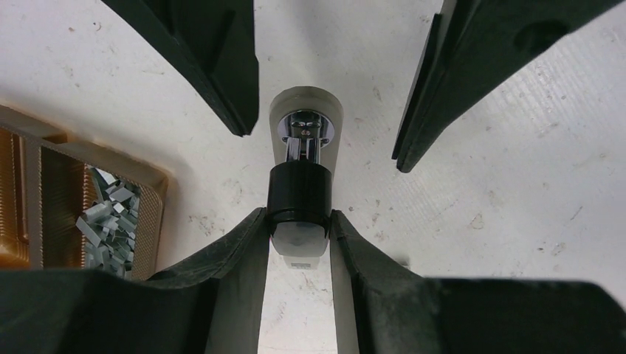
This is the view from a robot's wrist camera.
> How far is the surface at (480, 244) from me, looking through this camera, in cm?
24.5 centimetres
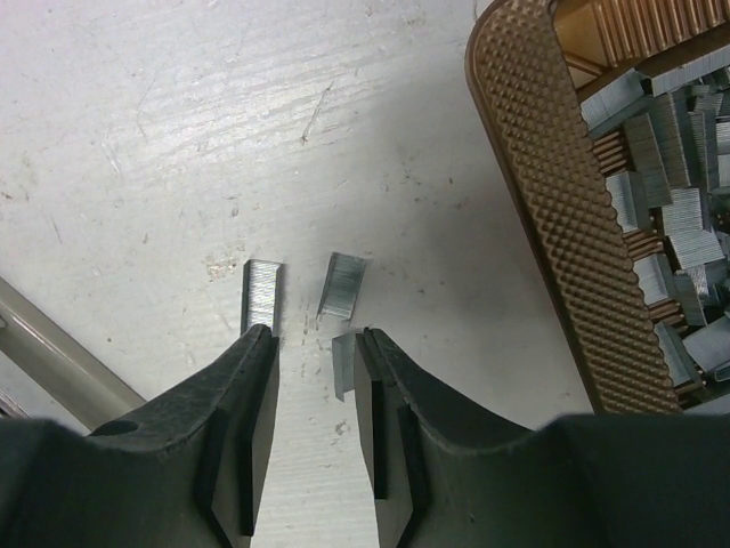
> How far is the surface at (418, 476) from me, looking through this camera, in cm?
6.4 centimetres
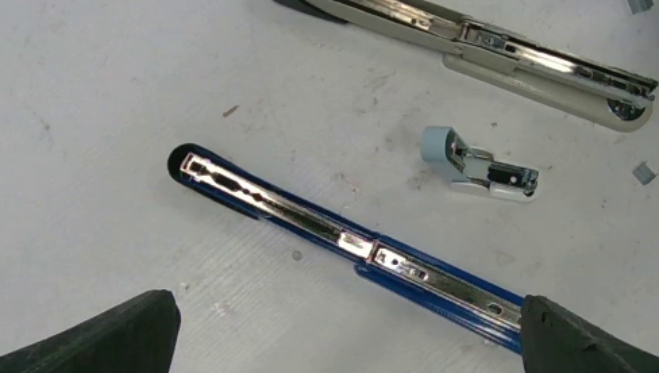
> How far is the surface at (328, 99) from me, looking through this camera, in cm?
41.8 centimetres
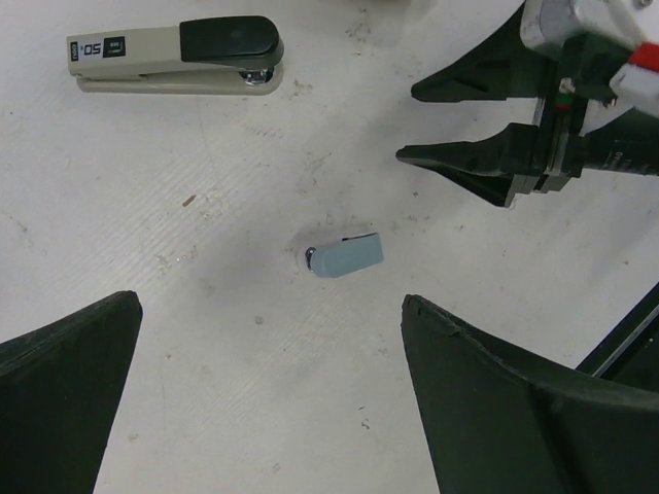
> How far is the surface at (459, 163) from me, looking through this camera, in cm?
26.7 centimetres
